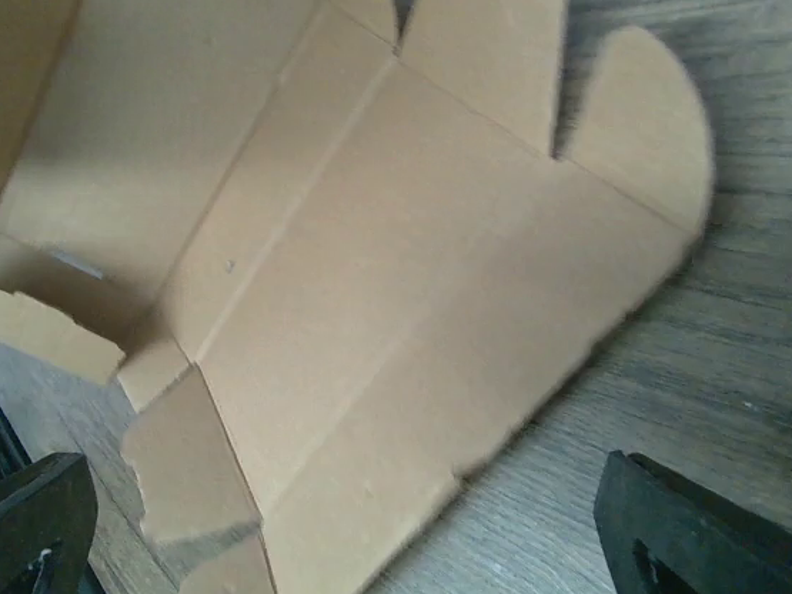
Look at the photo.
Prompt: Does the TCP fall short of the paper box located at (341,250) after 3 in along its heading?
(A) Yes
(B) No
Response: A

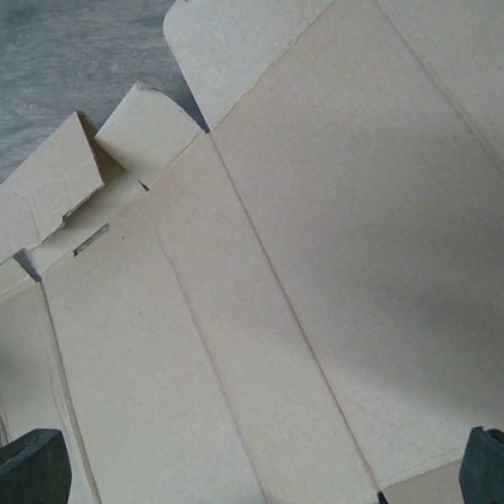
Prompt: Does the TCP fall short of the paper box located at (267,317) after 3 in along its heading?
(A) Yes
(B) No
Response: A

